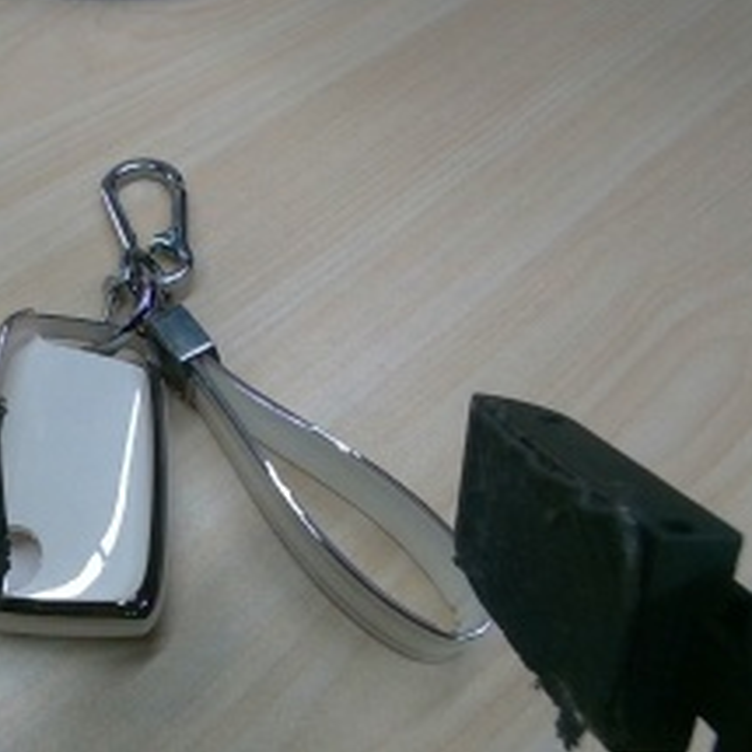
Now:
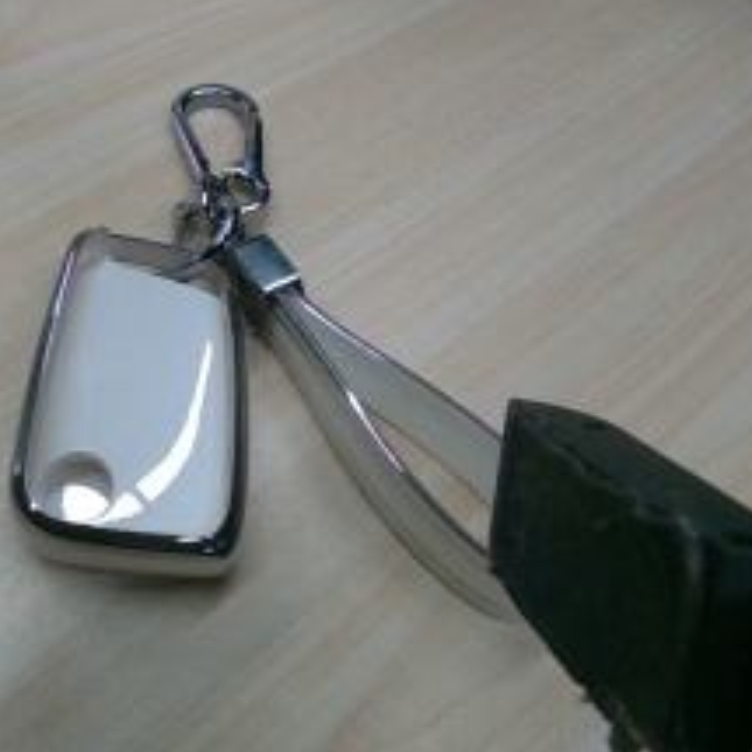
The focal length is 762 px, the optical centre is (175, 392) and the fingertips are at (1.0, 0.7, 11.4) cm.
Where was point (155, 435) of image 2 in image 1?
[84, 504]
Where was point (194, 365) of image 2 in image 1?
[120, 435]
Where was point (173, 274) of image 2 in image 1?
[98, 348]
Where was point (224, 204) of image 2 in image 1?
[144, 277]
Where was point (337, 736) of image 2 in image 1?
out of view
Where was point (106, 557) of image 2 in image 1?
[40, 624]
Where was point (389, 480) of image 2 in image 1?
[304, 538]
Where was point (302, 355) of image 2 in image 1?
[220, 418]
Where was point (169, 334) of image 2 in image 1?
[96, 406]
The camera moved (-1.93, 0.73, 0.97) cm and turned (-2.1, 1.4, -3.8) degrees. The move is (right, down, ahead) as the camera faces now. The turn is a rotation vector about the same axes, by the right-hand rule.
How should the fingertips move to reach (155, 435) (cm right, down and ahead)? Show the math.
Same point in image 1: (84, 504)
Lens distortion: small
Without the rotation = (84, 504) rotated by (2.1, -1.4, 3.8) degrees = (59, 469)
Disparity in x = 59 - 155 = -96 px
Pixels from centre = 59 - 175 = -116 px
Depth = (focal length * move right - pixels from centre * move ahead) / disparity = (762 * (-1.93) - (-116) * 0.97) / (-96) = (-1470.66 - (-112.52)) / (-96) = -1358.14 / (-96) = 14.1 cm
Right of the camera = (x - centre x) * depth / focal length = (155 - 175) * 14.1 / 762 = -0.4 cm
Down from the camera = (y - centre y) * depth / focal length = (435 - 392) * 14.1 / 762 = 0.8 cm
From the fingertips = (right, down, depth) - fingertips = (-0.4, 0.8, 14.1) - (1.0, 0.7, 11.4) = (-1.4, 0.1, 2.7) cm
If I closed now, would that point be between the fingertips? no
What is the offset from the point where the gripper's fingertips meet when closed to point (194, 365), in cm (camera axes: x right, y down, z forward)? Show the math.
Same point in image 1: (120, 435)
Lens distortion: small
Without the rotation = (120, 435) rotated by (2.1, -1.4, 3.8) degrees = (100, 403)
Disparity in x = 100 - 194 = -94 px
Pixels from centre = 100 - 175 = -75 px
Depth = (focal length * move right - pixels from centre * move ahead) / disparity = (762 * (-1.93) - (-75) * 0.97) / (-94) = (-1470.66 - (-72.75)) / (-94) = -1397.91 / (-94) = 14.9 cm
Right of the camera = (x - centre x) * depth / focal length = (194 - 175) * 14.9 / 762 = 0.4 cm
Down from the camera = (y - centre y) * depth / focal length = (365 - 392) * 14.9 / 762 = -0.5 cm
From the fingertips = (right, down, depth) - fingertips = (0.4, -0.5, 14.9) - (1.0, 0.7, 11.4) = (-0.6, -1.2, 3.5) cm
If I closed now, would that point be between the fingertips? no
